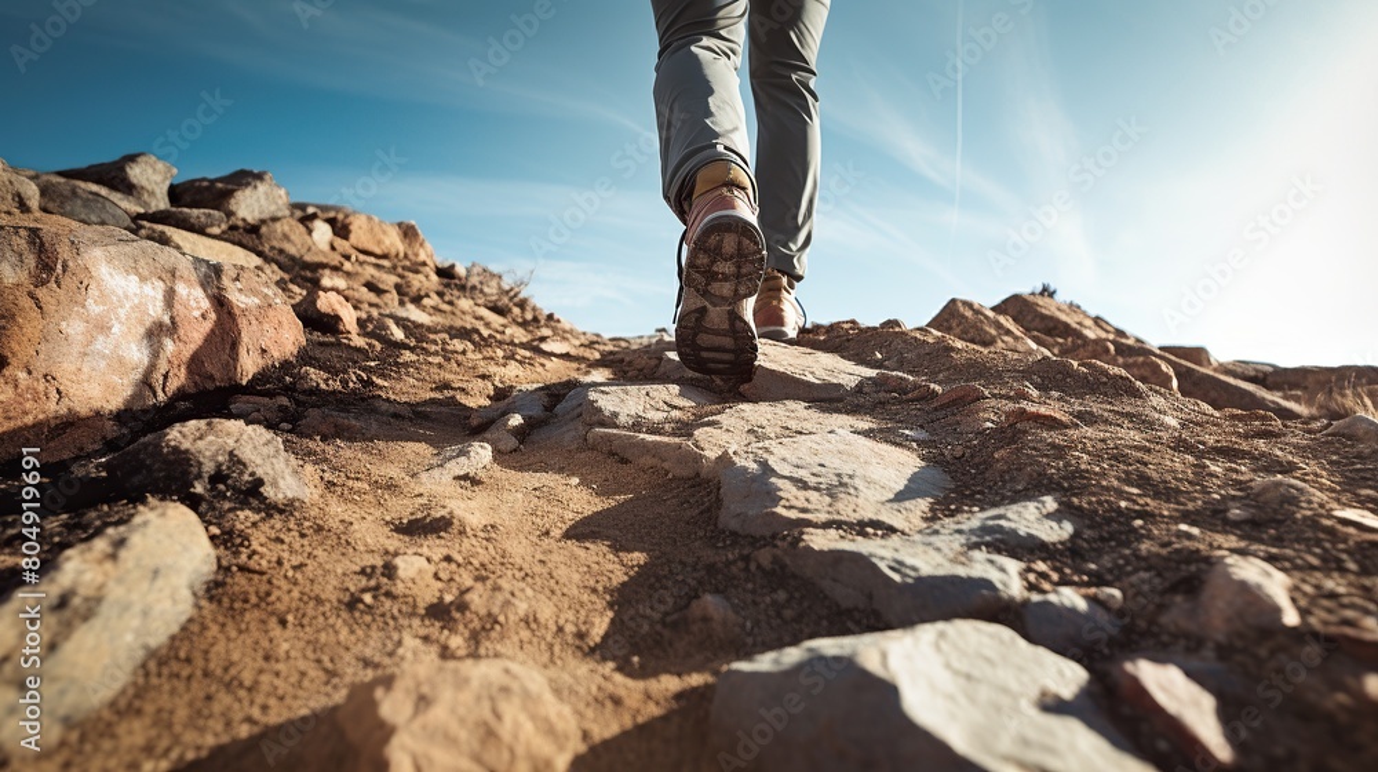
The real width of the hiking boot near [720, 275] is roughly 11 cm.
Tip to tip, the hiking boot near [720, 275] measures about 29 cm.
